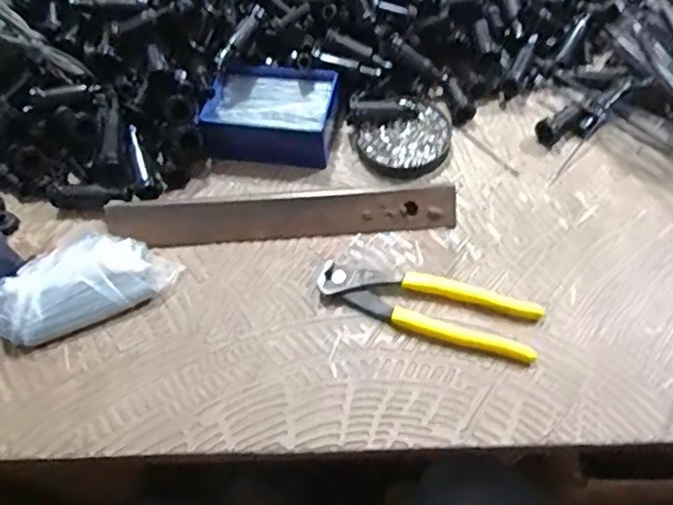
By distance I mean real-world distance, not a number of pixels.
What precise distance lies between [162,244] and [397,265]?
195 mm

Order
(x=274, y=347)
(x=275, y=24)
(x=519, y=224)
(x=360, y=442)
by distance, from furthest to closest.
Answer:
(x=275, y=24)
(x=519, y=224)
(x=274, y=347)
(x=360, y=442)

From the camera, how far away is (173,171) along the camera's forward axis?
53.6 centimetres

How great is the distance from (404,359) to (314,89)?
0.870 feet

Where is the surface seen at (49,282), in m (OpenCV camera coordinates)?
(-0.213, 0.023, 0.462)

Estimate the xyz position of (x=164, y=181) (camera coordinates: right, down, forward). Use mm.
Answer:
(-150, -62, 535)

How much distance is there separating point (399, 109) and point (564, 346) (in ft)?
0.854

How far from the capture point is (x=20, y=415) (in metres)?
0.436

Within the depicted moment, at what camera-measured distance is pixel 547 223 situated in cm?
50.1

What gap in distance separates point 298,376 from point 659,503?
0.806m

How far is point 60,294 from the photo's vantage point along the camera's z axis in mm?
464

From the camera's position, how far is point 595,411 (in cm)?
40.9

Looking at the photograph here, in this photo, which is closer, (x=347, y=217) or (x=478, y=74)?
(x=347, y=217)

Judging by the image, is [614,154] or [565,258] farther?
[614,154]

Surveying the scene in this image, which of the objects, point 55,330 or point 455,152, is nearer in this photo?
point 55,330

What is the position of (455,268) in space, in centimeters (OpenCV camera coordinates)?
(9.6, 1.3, 48.1)

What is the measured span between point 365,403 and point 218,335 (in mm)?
123

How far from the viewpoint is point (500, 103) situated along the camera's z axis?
58.0 centimetres

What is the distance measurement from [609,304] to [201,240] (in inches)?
13.03

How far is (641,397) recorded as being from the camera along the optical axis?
41.3 centimetres

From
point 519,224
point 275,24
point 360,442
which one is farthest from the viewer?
point 275,24

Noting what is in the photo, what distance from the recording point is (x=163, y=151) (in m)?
0.541

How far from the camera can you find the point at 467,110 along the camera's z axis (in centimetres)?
55.4
